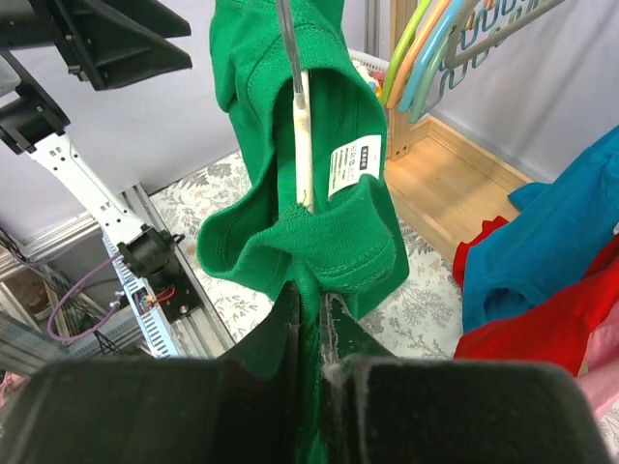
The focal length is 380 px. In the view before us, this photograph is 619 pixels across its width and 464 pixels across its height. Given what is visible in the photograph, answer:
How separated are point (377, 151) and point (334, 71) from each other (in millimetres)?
41

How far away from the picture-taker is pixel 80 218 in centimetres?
88.5

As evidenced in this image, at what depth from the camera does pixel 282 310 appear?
4.19 inches

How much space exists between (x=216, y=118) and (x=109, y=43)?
0.652 metres

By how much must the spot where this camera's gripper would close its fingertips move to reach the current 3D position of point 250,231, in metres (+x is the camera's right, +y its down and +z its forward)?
(-0.035, -0.021, 0.067)

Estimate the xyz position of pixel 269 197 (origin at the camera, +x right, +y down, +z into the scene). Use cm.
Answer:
(-2.5, -2.2, 21.4)

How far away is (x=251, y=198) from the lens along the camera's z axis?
8.33 inches

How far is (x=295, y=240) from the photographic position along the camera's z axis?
116 mm

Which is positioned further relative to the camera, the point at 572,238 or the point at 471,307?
the point at 471,307

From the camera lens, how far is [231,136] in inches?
39.54

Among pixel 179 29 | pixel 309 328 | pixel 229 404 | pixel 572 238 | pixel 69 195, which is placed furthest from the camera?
pixel 69 195

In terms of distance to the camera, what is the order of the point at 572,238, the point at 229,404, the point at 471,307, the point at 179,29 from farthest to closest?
the point at 471,307
the point at 179,29
the point at 572,238
the point at 229,404

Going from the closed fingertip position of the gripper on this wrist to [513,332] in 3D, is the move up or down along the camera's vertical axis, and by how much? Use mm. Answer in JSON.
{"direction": "down", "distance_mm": 83}

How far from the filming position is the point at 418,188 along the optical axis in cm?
82.6

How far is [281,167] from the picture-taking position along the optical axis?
0.193 m

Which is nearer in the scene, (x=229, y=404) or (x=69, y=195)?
(x=229, y=404)

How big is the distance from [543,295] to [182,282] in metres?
0.604

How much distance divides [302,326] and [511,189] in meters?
0.817

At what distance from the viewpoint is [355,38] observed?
1031 mm

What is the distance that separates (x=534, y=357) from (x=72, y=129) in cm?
87.8

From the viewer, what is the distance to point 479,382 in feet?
0.108

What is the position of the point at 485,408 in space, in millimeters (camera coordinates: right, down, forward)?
(14, 14, 31)

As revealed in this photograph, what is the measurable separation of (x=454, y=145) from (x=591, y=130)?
259 millimetres

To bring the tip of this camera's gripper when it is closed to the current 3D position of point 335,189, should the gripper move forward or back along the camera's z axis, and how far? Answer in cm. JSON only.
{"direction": "forward", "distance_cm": 2.3}

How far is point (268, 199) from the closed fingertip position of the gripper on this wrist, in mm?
81

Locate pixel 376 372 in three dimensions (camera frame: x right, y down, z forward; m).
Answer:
(0.006, 0.012, 0.033)

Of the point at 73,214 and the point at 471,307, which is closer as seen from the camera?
the point at 471,307
